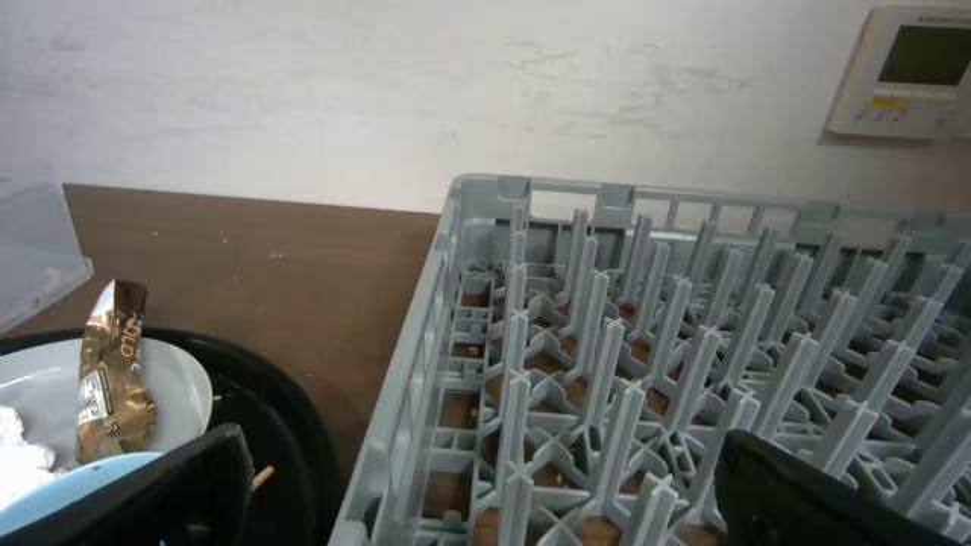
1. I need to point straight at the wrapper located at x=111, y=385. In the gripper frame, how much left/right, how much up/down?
left 8.8 inches, then down 4.5 inches
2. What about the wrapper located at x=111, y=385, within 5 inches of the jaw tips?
no
